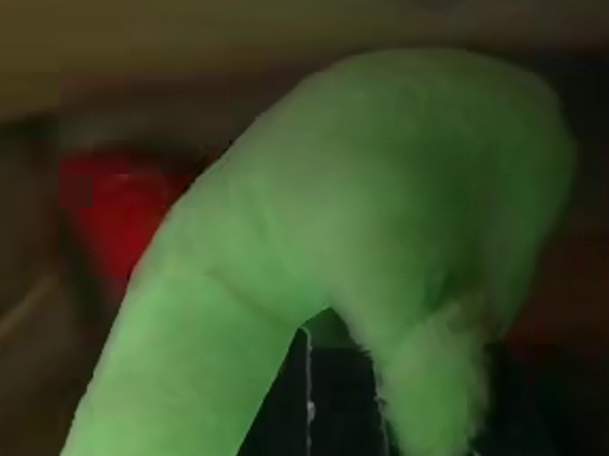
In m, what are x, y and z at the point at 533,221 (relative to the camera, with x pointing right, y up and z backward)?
(0.025, 0.001, -0.091)

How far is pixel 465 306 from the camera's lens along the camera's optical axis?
73mm

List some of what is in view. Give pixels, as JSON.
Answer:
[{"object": "red toy", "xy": [109, 211]}]

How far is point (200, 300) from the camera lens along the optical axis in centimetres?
10.3

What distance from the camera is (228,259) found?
0.331 feet

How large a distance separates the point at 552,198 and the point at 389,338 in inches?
1.32

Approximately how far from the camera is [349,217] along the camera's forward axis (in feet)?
0.269

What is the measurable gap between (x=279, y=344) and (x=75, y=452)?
32 mm

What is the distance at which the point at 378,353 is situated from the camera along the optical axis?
0.071 metres

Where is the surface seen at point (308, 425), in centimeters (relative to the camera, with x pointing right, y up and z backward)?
(0.0, -1.6, -6.6)

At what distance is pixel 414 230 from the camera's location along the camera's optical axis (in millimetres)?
78

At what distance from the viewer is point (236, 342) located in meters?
0.101

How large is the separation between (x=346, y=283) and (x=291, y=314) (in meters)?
0.018

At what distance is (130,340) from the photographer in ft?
0.357

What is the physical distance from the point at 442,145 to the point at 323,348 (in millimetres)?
27
